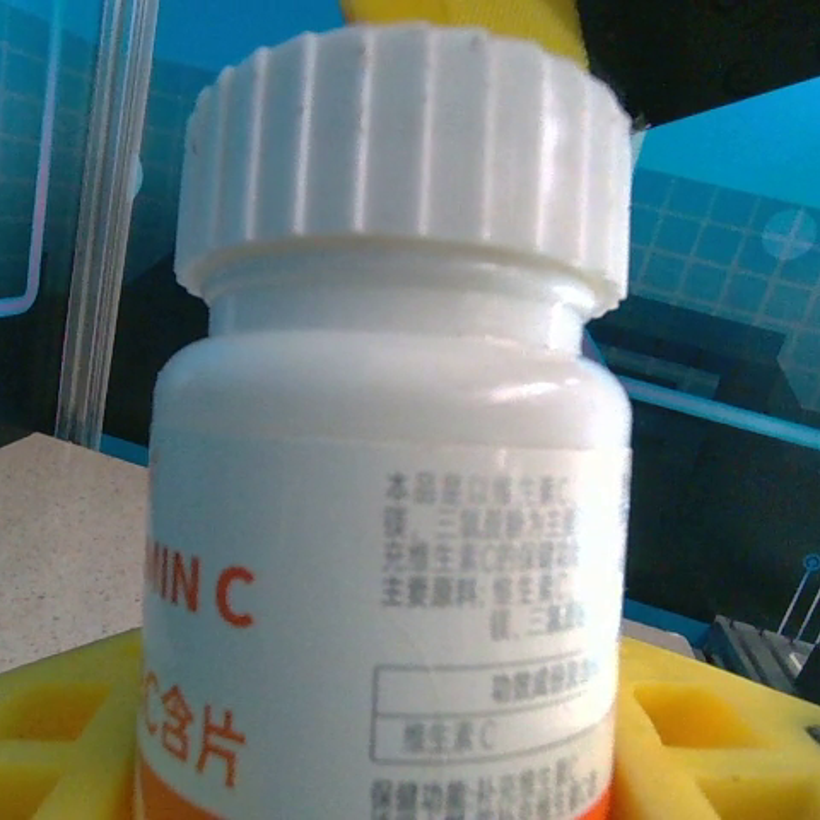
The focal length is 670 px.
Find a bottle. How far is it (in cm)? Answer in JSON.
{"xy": [392, 439], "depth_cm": 4.7}
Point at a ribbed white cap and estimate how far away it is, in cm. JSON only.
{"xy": [470, 140], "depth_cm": 4.9}
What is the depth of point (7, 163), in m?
0.580
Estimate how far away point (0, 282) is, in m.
0.615
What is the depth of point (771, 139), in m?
0.574
